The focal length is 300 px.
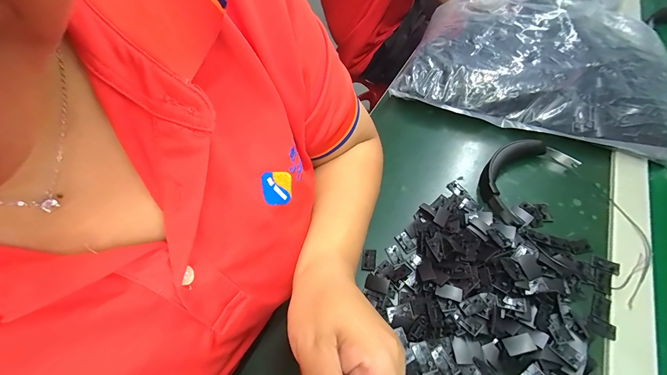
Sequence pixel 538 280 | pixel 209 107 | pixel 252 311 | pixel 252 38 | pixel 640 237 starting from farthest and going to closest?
1. pixel 640 237
2. pixel 538 280
3. pixel 252 311
4. pixel 252 38
5. pixel 209 107

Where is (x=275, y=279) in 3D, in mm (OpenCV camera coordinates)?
(-43, 69, 222)

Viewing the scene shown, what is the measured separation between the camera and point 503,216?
14.46 inches

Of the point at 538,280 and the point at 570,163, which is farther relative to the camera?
the point at 570,163

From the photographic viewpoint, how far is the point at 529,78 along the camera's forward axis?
0.424 m

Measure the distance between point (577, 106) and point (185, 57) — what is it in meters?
0.501

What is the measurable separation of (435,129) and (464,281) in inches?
10.59

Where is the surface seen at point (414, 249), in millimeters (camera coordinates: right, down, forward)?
(96, 74, 354)

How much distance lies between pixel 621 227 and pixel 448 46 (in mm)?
341

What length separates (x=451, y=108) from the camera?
1.508ft

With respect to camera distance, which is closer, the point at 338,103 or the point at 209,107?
the point at 209,107

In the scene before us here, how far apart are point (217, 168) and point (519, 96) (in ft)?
1.459

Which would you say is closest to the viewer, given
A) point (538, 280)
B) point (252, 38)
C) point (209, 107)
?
point (209, 107)

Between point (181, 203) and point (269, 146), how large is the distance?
6.7cm

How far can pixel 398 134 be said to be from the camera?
0.499 metres

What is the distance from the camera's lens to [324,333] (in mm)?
165

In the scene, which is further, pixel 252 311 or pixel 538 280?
pixel 538 280

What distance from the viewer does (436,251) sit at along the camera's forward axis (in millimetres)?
336

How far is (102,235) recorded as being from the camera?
0.162m

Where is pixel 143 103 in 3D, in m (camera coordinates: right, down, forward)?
(-0.097, -0.043, 0.152)

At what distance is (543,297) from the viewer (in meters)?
0.297

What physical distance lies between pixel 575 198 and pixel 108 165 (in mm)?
492

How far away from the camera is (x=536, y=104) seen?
0.434 meters
